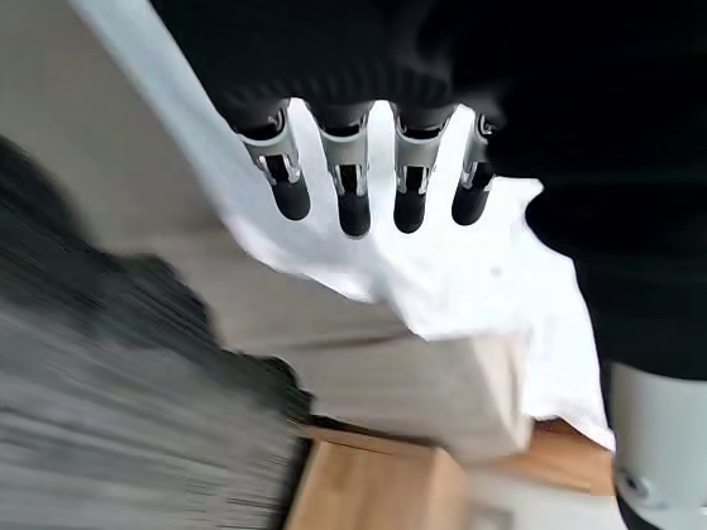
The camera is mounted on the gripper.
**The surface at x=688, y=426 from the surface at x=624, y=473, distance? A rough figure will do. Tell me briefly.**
Around 31 millimetres, point to point.

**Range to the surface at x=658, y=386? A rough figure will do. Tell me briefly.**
Around 75 millimetres.

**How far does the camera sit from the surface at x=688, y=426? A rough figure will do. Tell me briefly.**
Maybe 76 millimetres.

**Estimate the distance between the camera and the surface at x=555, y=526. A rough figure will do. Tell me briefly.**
Somewhere near 833 millimetres.

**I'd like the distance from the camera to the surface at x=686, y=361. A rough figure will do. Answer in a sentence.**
The camera is 68 millimetres from the surface at x=686, y=361.

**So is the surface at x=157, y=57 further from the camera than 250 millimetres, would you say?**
No.

